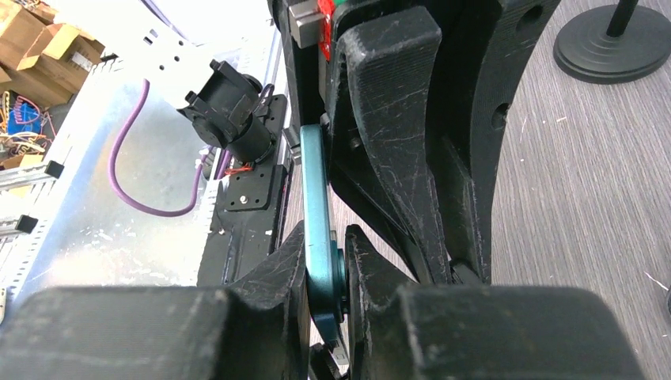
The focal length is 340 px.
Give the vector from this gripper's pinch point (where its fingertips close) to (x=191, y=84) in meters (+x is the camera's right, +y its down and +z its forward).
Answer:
(-0.156, -0.133, 0.222)

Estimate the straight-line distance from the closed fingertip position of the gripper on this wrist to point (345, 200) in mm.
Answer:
20

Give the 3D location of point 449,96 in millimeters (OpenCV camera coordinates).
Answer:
(37, -31, 113)

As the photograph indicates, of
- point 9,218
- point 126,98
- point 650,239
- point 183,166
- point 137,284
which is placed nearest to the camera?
point 650,239

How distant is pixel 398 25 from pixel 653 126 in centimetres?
41.3

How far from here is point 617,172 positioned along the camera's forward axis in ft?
1.117

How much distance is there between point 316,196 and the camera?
0.347 ft

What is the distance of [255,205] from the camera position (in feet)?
1.527

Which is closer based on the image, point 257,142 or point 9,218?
point 257,142

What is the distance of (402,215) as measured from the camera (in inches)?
4.81

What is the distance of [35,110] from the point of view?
2560mm

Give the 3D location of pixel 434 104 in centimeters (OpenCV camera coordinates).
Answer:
(3.5, -3.1, 12.2)

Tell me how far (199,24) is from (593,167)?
0.730 metres

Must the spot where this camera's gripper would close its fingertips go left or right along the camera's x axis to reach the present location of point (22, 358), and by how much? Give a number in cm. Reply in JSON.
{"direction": "left", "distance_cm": 2.5}

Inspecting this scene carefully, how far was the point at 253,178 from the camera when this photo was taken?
487mm

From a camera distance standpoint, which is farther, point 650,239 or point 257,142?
point 257,142

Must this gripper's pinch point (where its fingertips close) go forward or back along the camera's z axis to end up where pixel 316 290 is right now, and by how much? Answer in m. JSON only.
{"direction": "back", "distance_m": 0.055}

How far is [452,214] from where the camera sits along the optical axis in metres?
0.138

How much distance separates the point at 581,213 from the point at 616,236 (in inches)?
1.33

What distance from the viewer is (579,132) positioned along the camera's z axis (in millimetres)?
371

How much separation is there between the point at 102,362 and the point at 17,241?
829 mm

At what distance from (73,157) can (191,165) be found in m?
0.332

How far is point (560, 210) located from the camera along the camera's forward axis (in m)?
0.343

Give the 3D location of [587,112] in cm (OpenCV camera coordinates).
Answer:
(27.9, -8.7, 37.8)

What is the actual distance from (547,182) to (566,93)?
12.1cm

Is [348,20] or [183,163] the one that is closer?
[348,20]

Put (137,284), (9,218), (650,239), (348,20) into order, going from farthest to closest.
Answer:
(9,218)
(137,284)
(650,239)
(348,20)
